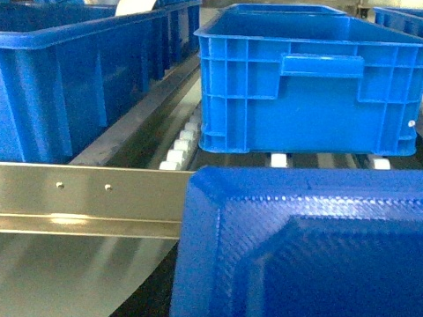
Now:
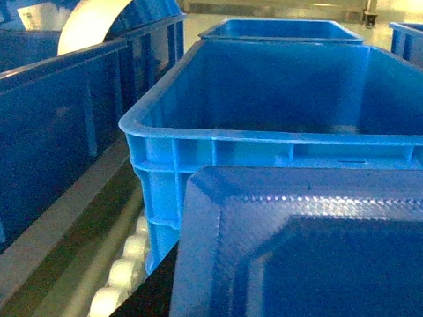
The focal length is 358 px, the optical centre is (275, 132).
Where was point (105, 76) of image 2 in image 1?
[152, 35]
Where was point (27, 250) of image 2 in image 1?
[123, 127]
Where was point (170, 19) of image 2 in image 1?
[191, 2]
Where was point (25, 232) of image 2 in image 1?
[118, 121]
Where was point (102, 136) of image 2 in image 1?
[150, 80]
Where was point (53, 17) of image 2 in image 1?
out of view
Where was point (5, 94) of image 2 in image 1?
[109, 30]
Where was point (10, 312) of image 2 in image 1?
[124, 150]
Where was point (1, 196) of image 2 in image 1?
[105, 96]
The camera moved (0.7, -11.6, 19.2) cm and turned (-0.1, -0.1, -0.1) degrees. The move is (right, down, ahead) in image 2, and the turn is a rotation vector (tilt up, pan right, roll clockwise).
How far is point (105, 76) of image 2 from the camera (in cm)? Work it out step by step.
Same point in image 1: (152, 35)
Lens distortion: small
Without the rotation = (152, 35) rotated by (0.1, 0.1, 0.1) degrees = (153, 34)
Disparity in x = 153 - 105 = 48 px
Pixels from centre = 153 - 275 = -122 px
Depth = (focal length · move right - pixels from centre · move ahead) / disparity = (358 · 0.7 - (-122) · 19.2) / 48 = (250.6 - (-2342.4)) / 48 = 2593 / 48 = 54.0 cm
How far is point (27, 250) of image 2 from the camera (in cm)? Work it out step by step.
Same point in image 1: (123, 127)
Lens distortion: small
Without the rotation = (123, 127) rotated by (0.1, 0.1, 0.1) degrees = (124, 126)
Disparity in y = 126 - 250 = -124 px
Pixels from centre = 126 - 132 = -6 px
Depth = (focal length · move down - pixels from centre · move ahead) / disparity = (358 · (-11.6) - (-6) · 19.2) / (-124) = (-4152.8 - (-115.2)) / (-124) = -4037.6 / (-124) = 32.6 cm
